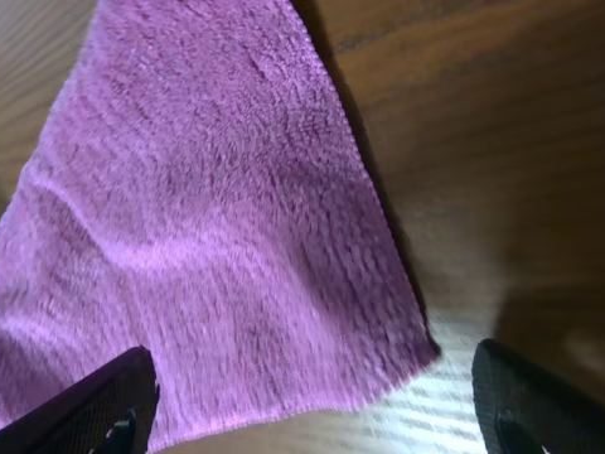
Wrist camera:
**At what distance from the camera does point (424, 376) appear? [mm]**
113 millimeters

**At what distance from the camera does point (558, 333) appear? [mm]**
92 millimeters

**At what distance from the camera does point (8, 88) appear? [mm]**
272 millimeters

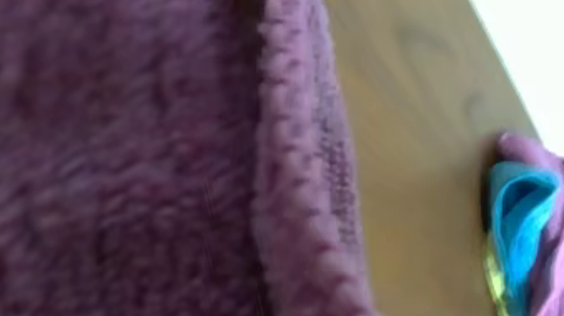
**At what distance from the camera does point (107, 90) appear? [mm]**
85 millimeters

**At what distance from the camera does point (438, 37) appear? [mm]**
419 millimeters

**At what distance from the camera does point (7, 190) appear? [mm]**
78 millimeters

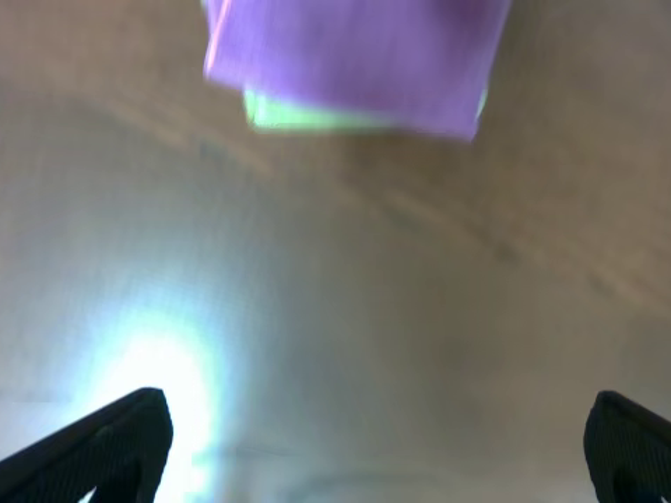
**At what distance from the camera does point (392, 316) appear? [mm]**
328 millimeters

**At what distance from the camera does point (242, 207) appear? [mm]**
310 millimeters

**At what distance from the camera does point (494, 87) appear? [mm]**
322 millimeters

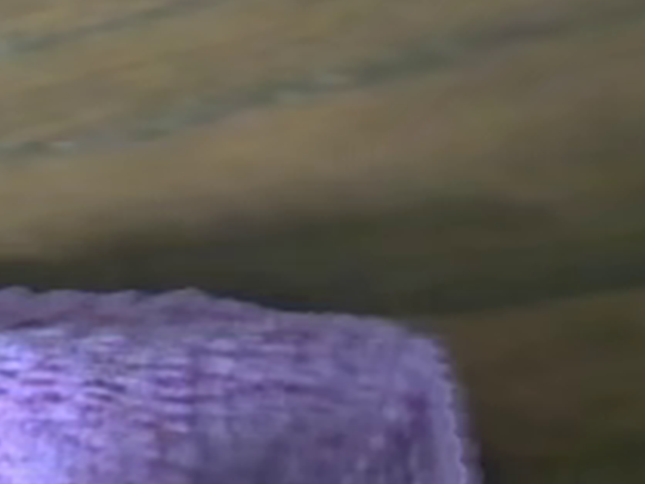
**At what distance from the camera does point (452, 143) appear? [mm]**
124 millimeters

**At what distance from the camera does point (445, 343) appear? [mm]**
119 millimeters

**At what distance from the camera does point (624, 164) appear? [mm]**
118 millimeters

